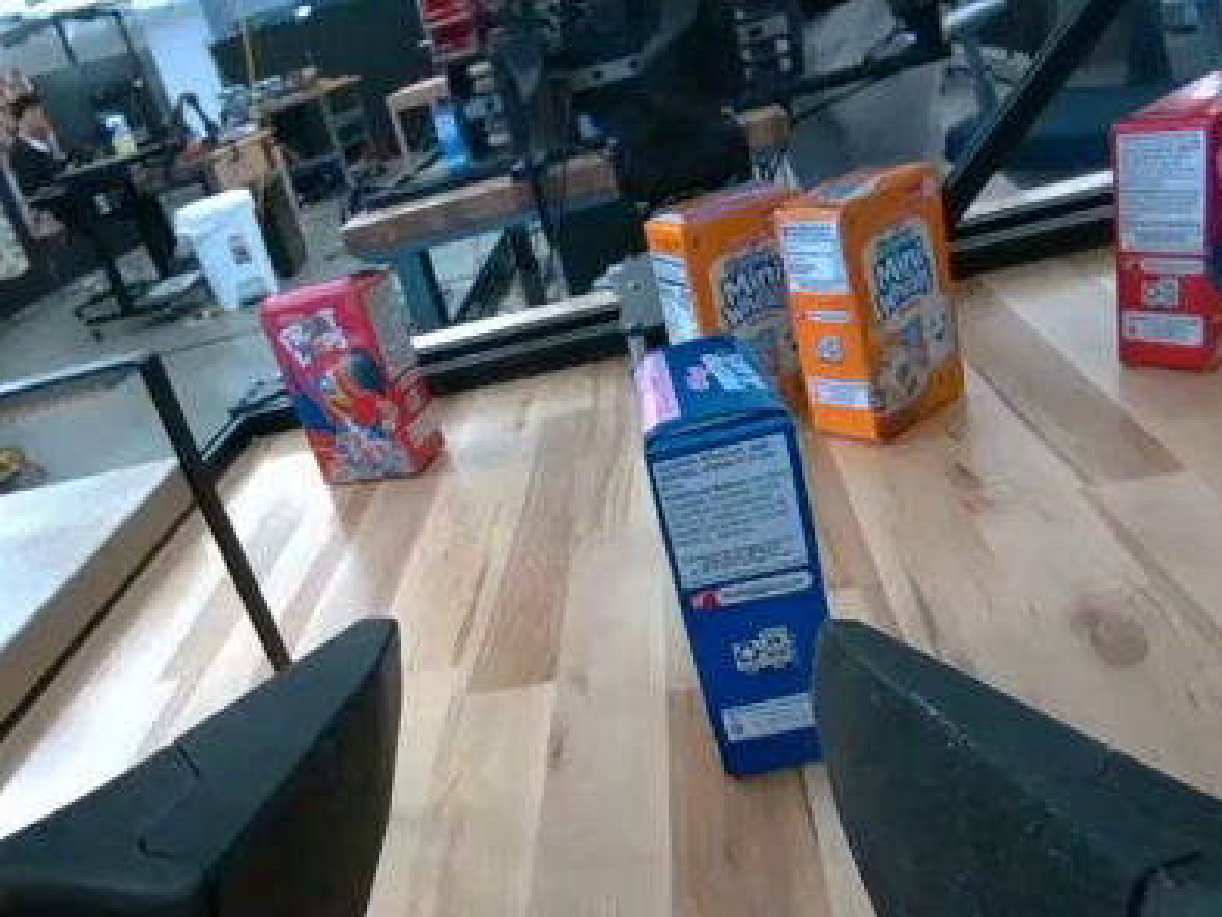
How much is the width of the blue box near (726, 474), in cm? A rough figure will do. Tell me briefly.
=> The blue box near (726, 474) has a width of 4 centimeters.
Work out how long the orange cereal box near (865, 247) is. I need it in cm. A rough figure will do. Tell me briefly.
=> The maximum extent of the orange cereal box near (865, 247) is roughly 13 centimeters.
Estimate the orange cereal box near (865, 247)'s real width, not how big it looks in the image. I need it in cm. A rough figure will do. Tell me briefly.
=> In reality, the orange cereal box near (865, 247) is 8 centimeters wide.
